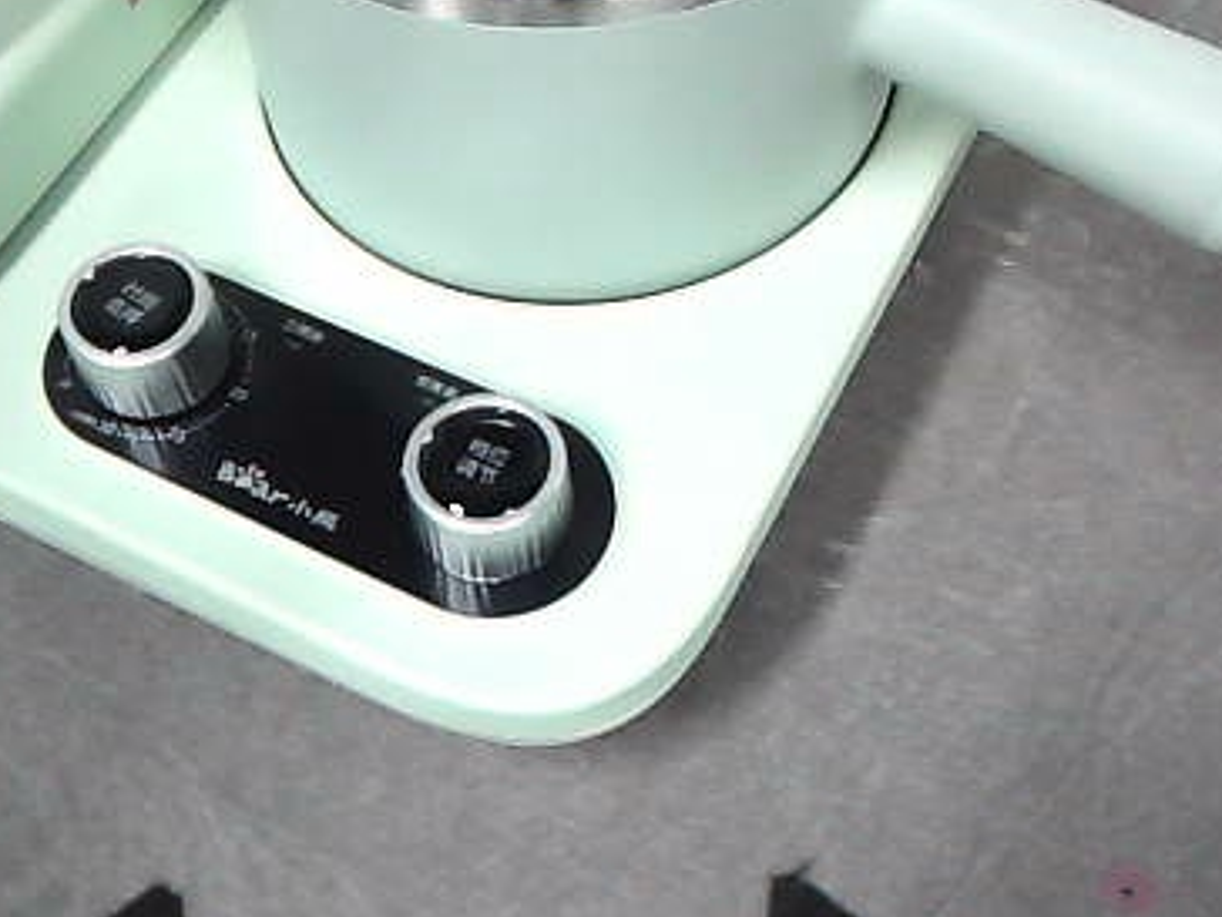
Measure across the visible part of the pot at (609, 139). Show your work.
Actual size ≈ 17.8 cm
Edges: (250, 35), (1180, 35)
Size in the image = 1180 - 250 = 930 px
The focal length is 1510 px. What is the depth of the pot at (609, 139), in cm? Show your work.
Depth = focal length * actual size / size in the image = 1510 * 17.8 / 930 = 28.9 cm
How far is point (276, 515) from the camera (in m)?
0.32
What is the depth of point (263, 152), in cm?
36.5
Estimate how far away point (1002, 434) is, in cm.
37.9
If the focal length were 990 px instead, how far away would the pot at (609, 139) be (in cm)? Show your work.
Depth = focal length * actual size / size in the image = 990 * 17.8 / 930 = 18.9 cm
